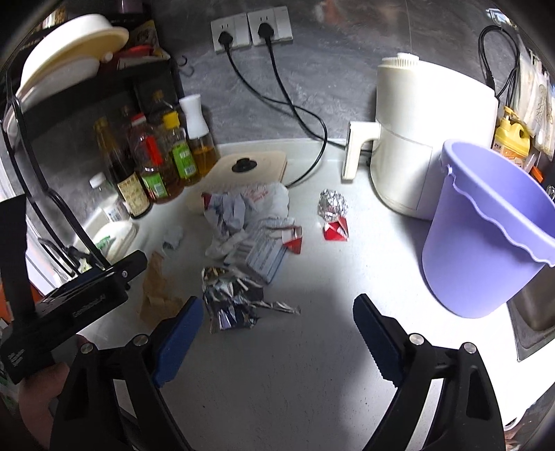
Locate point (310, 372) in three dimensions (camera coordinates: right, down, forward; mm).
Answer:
(33, 135, 183)

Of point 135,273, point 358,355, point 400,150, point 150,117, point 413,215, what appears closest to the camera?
point 135,273

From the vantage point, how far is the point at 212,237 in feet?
1.124

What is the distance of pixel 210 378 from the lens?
0.607ft

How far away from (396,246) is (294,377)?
0.229 m

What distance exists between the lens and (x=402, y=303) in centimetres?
22.0

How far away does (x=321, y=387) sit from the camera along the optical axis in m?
0.169

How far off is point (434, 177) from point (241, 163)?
1.229 ft

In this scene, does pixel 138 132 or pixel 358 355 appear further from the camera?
pixel 138 132

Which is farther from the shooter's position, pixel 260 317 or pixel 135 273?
pixel 260 317

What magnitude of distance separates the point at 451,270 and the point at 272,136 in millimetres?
471

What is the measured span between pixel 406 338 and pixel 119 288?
0.153 metres

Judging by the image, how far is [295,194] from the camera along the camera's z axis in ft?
1.316

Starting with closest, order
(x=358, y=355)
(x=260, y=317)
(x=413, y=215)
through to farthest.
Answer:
(x=358, y=355), (x=260, y=317), (x=413, y=215)

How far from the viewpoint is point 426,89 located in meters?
0.169

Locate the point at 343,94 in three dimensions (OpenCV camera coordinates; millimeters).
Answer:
(146, -319, 378)

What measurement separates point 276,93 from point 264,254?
37.3 cm

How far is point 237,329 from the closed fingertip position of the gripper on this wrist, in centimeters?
12.7

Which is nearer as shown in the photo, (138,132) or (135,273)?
(135,273)

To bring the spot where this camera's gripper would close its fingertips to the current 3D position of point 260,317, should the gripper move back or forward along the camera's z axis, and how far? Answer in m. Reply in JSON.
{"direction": "forward", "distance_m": 0.106}

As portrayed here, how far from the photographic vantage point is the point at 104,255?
12.56 inches

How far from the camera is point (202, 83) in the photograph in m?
0.396

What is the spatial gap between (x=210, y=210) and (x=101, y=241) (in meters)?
0.270

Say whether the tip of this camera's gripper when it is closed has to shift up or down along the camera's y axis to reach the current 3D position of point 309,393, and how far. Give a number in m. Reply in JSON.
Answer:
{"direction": "down", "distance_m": 0.115}

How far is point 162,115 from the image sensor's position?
383 mm

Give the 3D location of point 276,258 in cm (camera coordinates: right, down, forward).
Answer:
(-0.1, 2.7, 27.7)

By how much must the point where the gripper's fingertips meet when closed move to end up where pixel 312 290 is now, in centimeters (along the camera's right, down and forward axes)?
(4.2, 2.8, 12.4)
